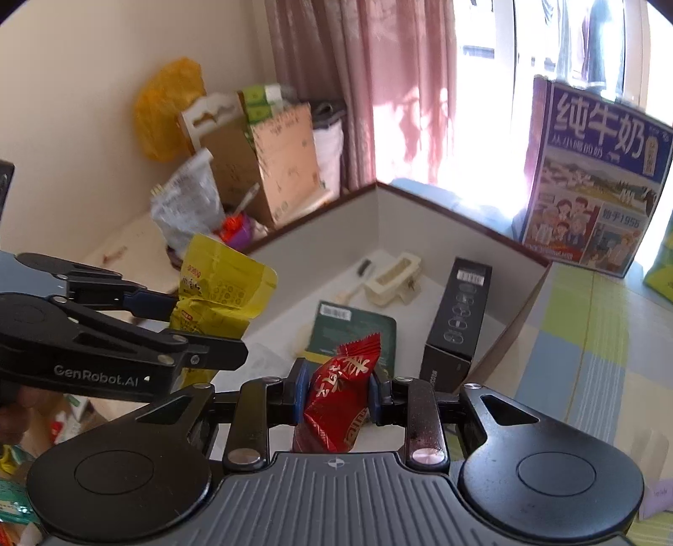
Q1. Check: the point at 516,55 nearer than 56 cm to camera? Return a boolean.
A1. False

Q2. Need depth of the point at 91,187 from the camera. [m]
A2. 1.067 m

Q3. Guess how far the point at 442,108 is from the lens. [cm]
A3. 126.5 cm

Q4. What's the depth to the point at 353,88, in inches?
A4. 51.8 in

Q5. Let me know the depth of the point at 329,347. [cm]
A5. 31.2 cm

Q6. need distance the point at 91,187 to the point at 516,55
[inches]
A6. 82.2 in

